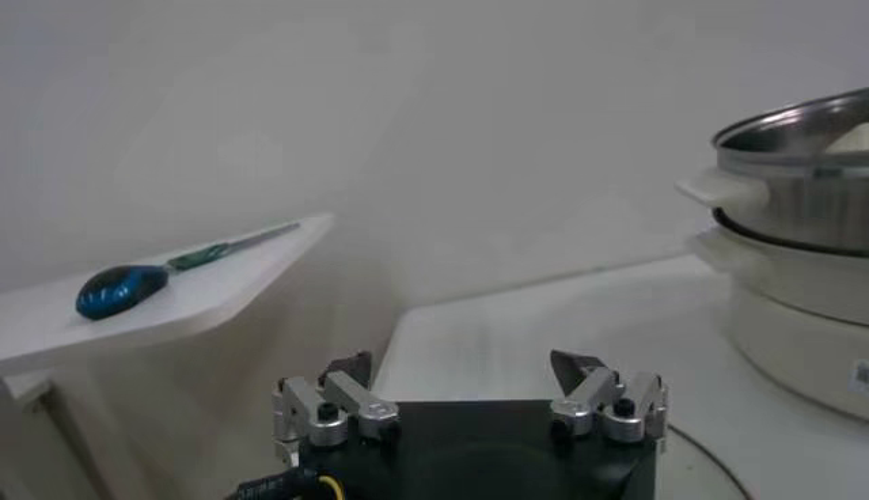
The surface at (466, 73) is 34.7 centimeters above the work surface.
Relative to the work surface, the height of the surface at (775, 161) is 21.1 centimeters.
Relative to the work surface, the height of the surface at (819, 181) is 19.7 centimeters.
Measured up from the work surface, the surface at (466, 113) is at 29.1 centimeters.
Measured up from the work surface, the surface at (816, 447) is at 0.0 centimeters.
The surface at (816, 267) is 13.1 centimeters above the work surface.
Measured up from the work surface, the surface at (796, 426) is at 0.0 centimeters.
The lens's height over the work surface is 30.9 centimeters.
